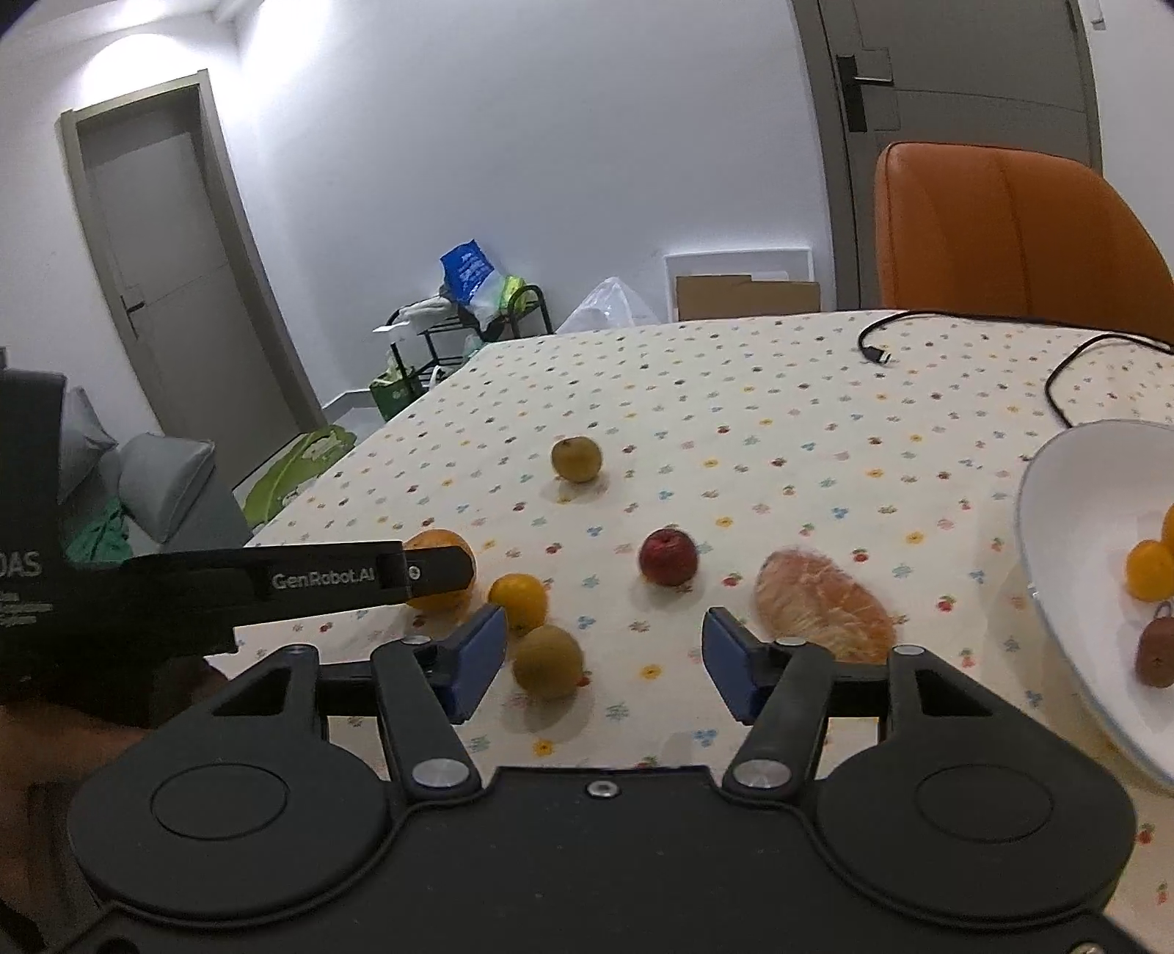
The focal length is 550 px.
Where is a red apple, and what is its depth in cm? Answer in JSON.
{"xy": [668, 556], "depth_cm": 22.1}
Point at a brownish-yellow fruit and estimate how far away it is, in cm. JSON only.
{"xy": [547, 661], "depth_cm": 18.5}
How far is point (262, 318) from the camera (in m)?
2.23
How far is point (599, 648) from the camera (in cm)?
20.8
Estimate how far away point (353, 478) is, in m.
0.38
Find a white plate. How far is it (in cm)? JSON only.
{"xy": [1064, 528], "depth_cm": 16.4}
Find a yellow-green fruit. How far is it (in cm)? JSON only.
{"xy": [575, 458], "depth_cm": 29.9}
